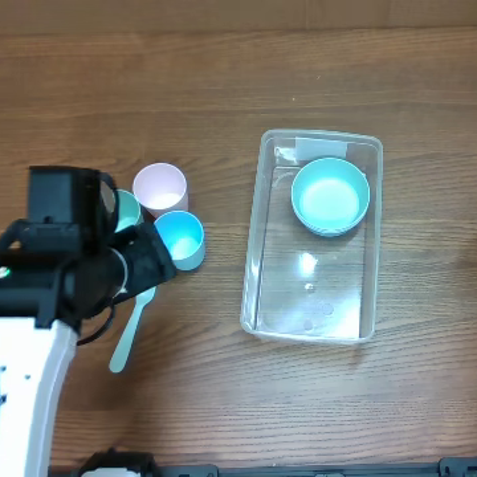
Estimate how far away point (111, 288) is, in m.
0.583
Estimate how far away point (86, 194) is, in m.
0.533
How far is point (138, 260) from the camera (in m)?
0.628
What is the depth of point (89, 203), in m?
0.536
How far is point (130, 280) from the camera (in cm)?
62.5
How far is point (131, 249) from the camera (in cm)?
62.8
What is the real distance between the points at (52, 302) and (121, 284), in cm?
16.1
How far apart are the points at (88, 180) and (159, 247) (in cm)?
13.2
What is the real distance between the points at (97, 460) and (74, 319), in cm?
28.3
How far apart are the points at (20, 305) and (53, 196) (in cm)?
10.8
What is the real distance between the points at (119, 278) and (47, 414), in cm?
17.6
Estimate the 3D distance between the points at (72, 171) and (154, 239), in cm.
15.1
